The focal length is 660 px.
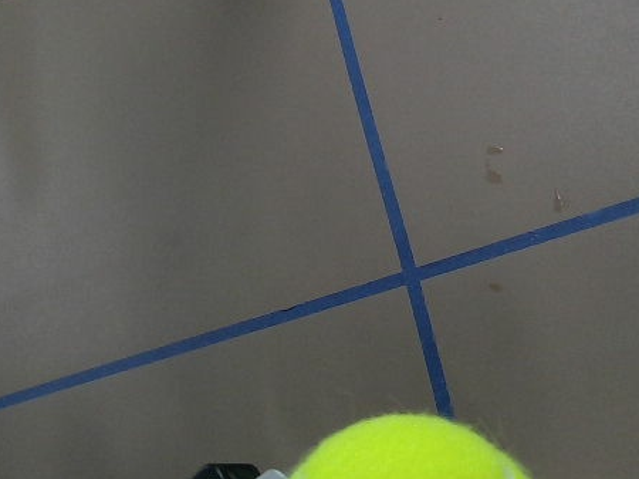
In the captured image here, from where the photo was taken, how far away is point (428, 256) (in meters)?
0.453

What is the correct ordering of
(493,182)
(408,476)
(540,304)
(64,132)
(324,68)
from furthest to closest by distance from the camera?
(64,132)
(324,68)
(493,182)
(540,304)
(408,476)

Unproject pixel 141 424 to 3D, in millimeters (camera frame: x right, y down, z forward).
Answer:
(-136, 142, 503)

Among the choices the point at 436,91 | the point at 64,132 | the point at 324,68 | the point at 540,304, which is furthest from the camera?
the point at 64,132

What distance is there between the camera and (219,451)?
47.2 centimetres

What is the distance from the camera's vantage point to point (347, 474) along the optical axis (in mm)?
110

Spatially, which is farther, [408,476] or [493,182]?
[493,182]

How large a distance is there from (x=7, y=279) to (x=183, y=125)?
20.9 cm

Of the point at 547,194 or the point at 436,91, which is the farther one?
the point at 436,91

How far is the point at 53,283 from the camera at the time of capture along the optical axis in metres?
0.572

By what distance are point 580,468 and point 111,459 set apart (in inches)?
13.44

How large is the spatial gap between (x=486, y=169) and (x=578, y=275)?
9.7 cm

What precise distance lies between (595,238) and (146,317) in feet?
1.116

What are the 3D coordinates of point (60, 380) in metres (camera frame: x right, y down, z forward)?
(-0.212, 0.116, 0.544)

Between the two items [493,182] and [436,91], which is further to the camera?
[436,91]

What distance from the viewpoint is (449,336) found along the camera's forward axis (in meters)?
0.432

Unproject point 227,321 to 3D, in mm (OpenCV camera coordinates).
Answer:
(-69, 63, 498)

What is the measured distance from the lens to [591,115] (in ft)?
1.432

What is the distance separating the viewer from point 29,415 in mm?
544

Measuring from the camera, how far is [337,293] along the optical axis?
0.472 meters

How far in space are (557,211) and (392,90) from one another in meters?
0.156

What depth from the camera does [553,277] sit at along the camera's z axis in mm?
417

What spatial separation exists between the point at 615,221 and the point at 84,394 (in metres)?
0.418
